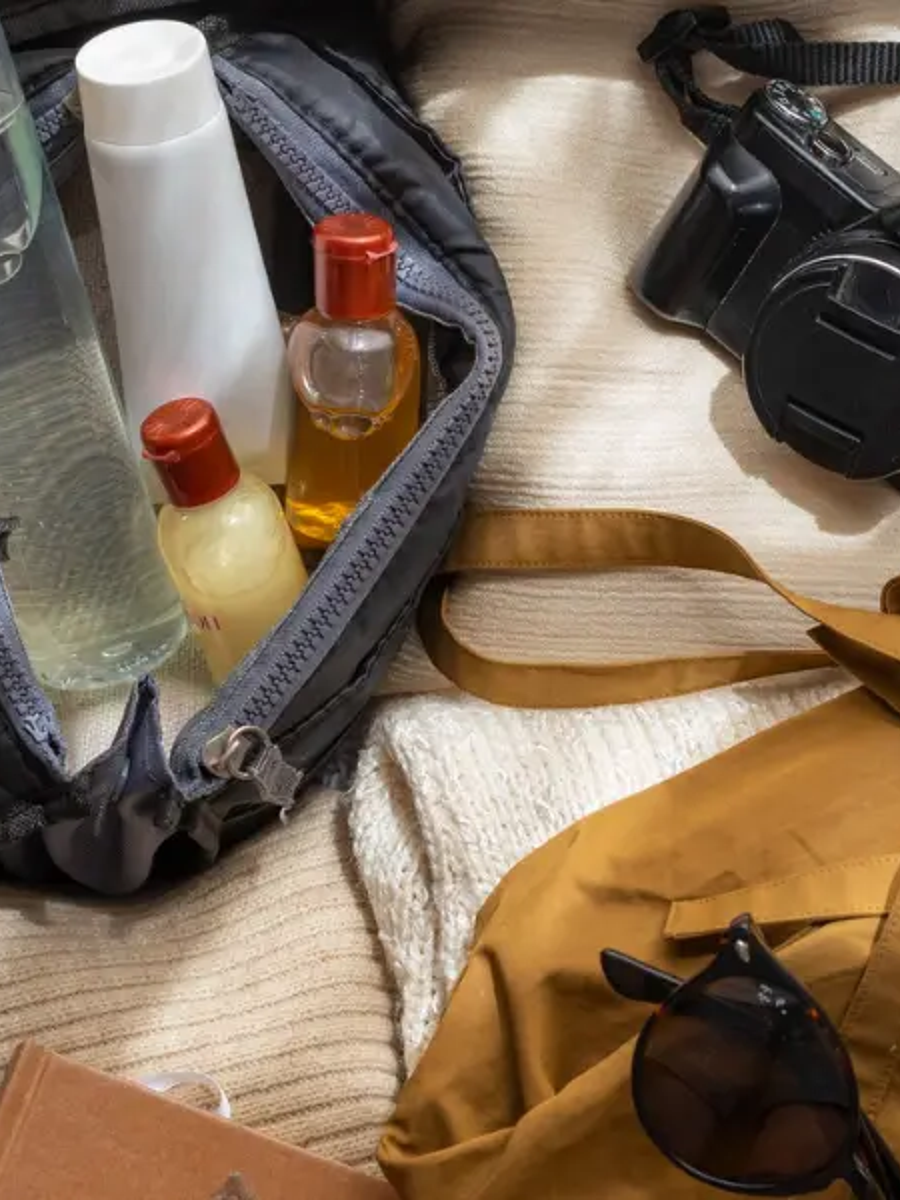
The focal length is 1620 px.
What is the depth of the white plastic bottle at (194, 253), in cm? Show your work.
Edge pixels: (177, 20), (244, 469)
Physical size ≈ 15.8 cm
Apparent size = sqrt((244 - 177)^2 + (469 - 20)^2) = 454 px
Depth = focal length * physical size / apparent size = 1620 * 15.8 / 454 = 56.4 cm
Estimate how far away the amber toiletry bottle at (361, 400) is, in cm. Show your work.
Edge pixels: (336, 213), (328, 547)
Physical size ≈ 12.0 cm
Apparent size = sqrt((336 - 328)^2 + (547 - 213)^2) = 334 px
Depth = focal length * physical size / apparent size = 1620 * 12.0 / 334 = 58.2 cm
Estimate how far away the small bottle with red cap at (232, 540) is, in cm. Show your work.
Edge pixels: (163, 402), (254, 649)
Physical size ≈ 9.3 cm
Apparent size = sqrt((254 - 163)^2 + (649 - 402)^2) = 263 px
Depth = focal length * physical size / apparent size = 1620 * 9.3 / 263 = 57.3 cm
